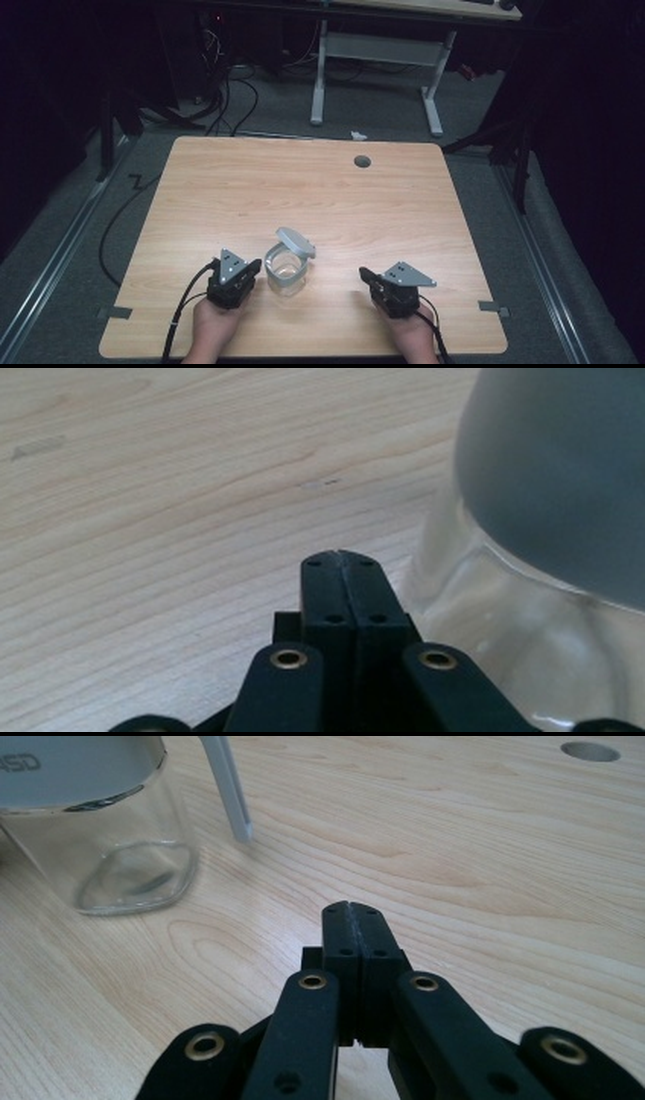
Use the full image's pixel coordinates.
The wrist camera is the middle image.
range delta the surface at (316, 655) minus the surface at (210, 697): -0.100 metres.
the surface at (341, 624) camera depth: 0.082 metres.
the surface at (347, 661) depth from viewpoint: 0.083 metres.
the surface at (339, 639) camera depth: 0.082 metres.
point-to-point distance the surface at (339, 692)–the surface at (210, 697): 0.107 metres.
